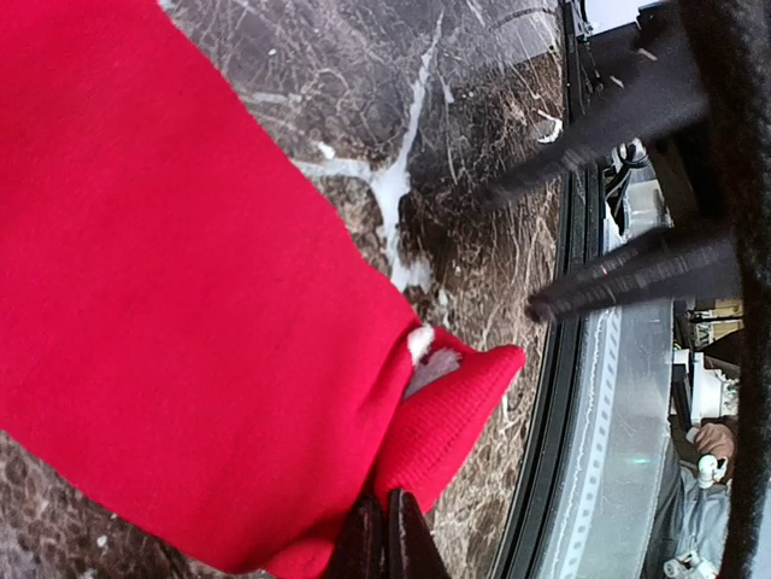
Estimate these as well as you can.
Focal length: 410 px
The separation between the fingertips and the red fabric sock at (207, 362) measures 5 centimeters.
